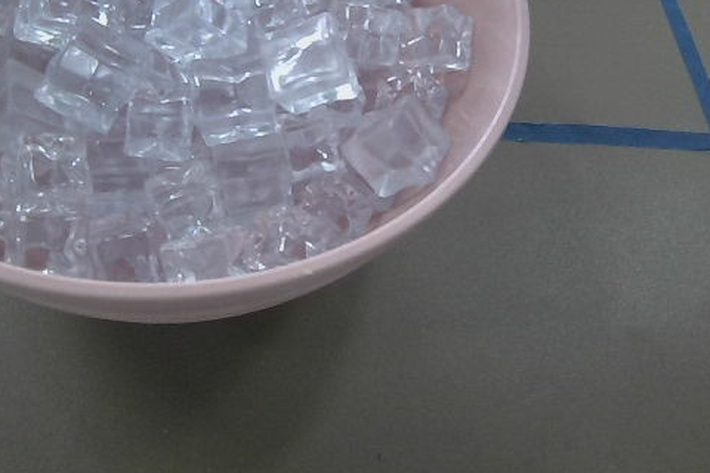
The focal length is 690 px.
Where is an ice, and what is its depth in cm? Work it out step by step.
Location: (398, 147)
Edges: (365, 179), (431, 117)
Size in the image = √((431 - 365)² + (179 - 117)²) = 91 px
True size ≈ 2.8 cm
Depth = focal length · true size / size in the image = 690 · 2.8 / 91 = 21.2 cm
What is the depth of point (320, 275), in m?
0.154
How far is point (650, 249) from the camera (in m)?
0.286
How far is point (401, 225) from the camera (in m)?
0.158
